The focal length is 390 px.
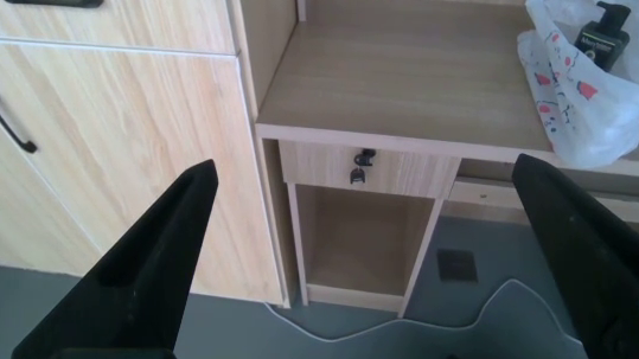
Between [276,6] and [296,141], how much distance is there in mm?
208

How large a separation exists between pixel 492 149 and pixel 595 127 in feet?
0.384

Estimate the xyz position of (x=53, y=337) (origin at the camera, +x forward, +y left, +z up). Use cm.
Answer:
(7.2, 4.9, -2.9)

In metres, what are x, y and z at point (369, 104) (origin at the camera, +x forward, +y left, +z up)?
(0.575, -0.072, 0.109)

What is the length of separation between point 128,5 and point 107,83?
4.98 inches

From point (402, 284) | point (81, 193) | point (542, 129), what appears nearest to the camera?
point (542, 129)

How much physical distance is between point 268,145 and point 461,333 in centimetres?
70.5

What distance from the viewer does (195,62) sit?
486 millimetres

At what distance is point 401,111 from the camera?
22.26 inches

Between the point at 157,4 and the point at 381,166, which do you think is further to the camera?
the point at 381,166

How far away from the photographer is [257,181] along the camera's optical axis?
2.075 ft

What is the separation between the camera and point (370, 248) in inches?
39.02

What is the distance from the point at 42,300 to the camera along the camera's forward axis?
102.6 cm

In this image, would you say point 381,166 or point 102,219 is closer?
point 381,166

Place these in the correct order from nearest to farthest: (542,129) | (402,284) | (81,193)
(542,129), (81,193), (402,284)

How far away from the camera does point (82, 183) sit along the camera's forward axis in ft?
2.263

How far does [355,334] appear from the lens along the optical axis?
0.959m

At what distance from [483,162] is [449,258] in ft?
1.838

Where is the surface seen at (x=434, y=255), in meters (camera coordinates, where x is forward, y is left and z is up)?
(1.087, -0.321, -0.214)

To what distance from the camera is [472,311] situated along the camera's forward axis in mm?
988

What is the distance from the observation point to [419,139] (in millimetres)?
528

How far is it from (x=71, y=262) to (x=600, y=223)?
1.094 metres

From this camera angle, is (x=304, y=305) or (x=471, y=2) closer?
(x=471, y=2)
